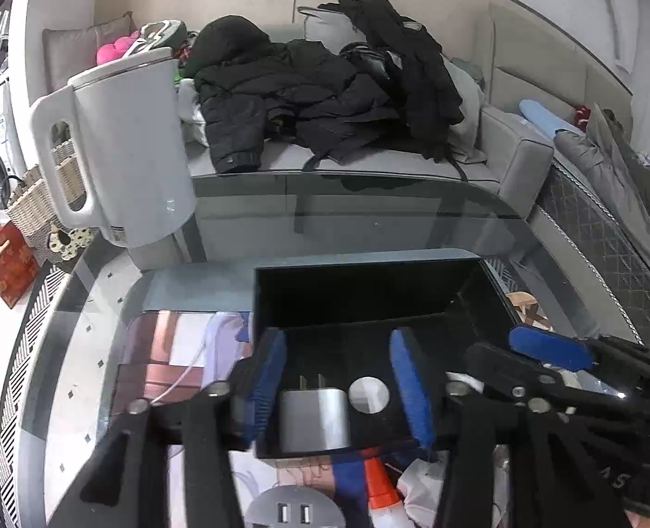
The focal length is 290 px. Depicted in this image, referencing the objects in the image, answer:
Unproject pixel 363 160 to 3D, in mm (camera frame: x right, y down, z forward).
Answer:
(96, -261, 677)

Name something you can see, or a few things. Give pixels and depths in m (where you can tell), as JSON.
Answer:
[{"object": "matte black rectangular box", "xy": [359, 286], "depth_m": 0.199}, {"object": "glass table", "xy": [87, 323]}]

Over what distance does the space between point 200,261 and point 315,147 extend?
0.50m

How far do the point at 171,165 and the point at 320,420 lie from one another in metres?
0.31

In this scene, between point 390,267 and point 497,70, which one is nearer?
point 390,267

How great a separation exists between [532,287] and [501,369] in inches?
10.14

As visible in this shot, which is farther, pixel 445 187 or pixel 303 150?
pixel 303 150

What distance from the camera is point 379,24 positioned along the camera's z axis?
2.002 feet

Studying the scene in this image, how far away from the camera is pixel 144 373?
185mm

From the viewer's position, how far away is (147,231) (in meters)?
0.29

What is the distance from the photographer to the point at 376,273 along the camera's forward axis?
0.19m

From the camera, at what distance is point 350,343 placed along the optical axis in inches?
8.68

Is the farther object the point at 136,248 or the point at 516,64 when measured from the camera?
the point at 516,64

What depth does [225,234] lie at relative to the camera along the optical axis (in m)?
0.32

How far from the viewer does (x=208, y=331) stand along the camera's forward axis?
0.22m

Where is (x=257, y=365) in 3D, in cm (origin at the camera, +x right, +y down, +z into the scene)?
(-2.1, 3.1, 8.2)

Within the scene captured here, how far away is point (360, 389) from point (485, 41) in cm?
146.8

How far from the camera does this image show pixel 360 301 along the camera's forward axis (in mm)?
211
